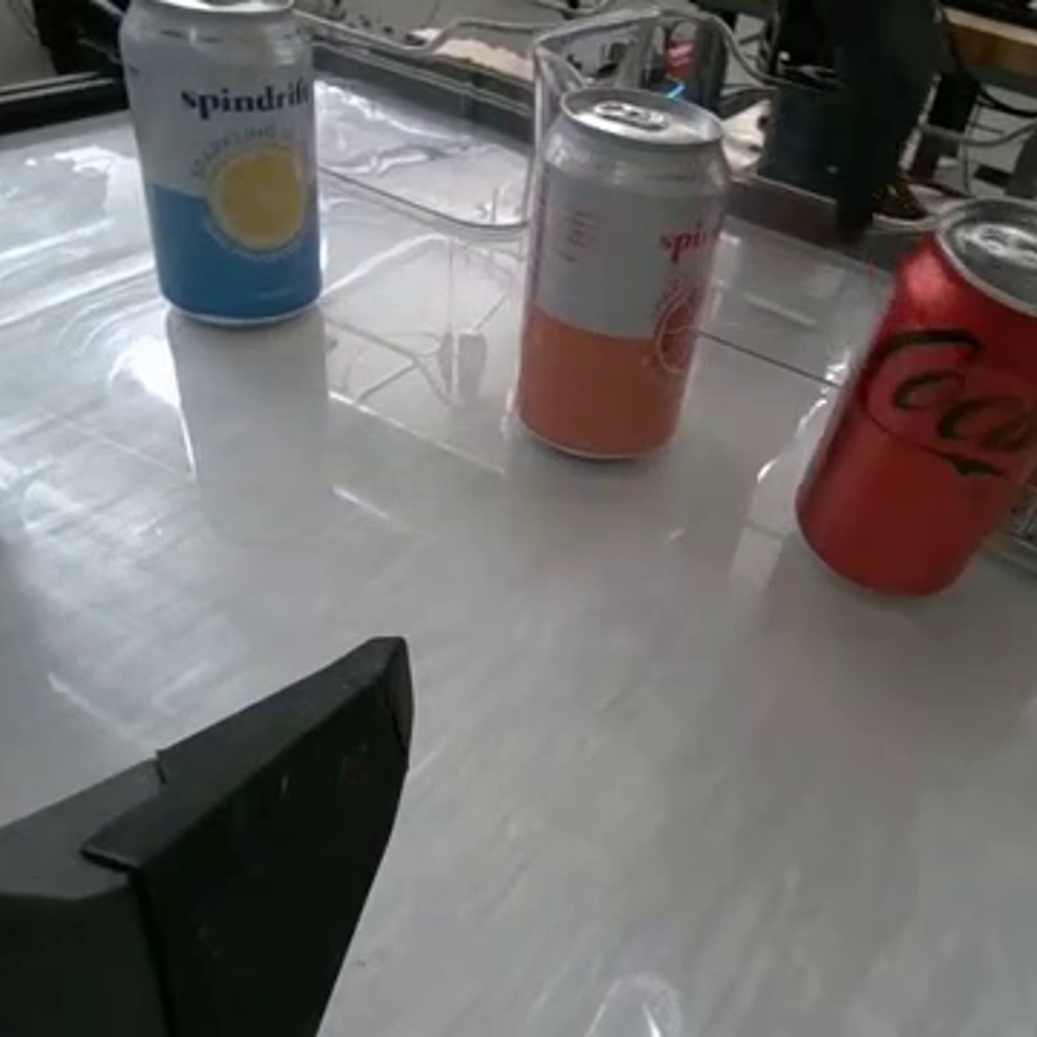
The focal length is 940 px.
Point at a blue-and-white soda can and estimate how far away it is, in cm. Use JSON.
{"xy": [217, 53], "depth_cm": 32.9}
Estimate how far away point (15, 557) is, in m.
0.284
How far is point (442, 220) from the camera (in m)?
0.518
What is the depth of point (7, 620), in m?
0.265
